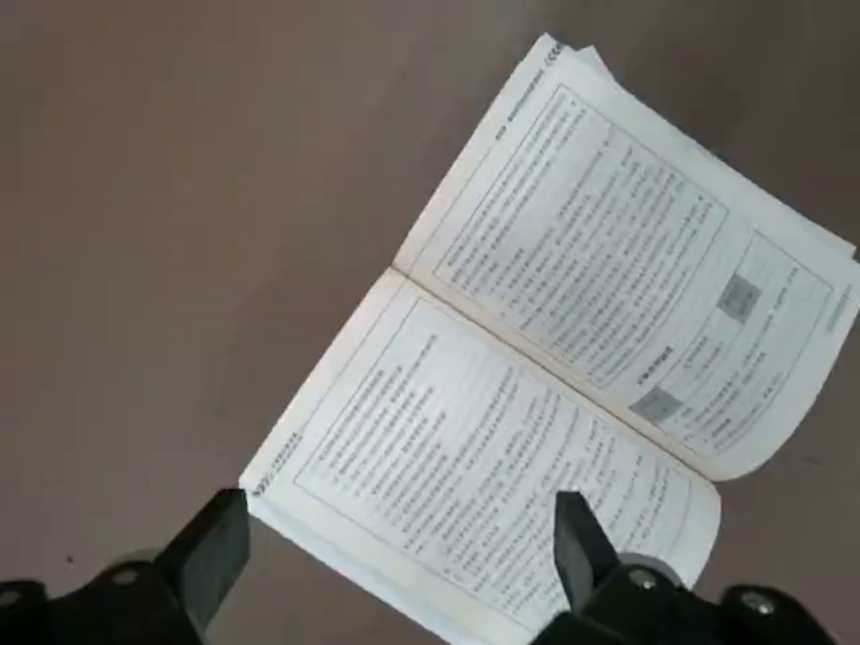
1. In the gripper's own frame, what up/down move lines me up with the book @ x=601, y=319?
Up 0.039 meters.
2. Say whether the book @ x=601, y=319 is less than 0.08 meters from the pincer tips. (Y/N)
N.
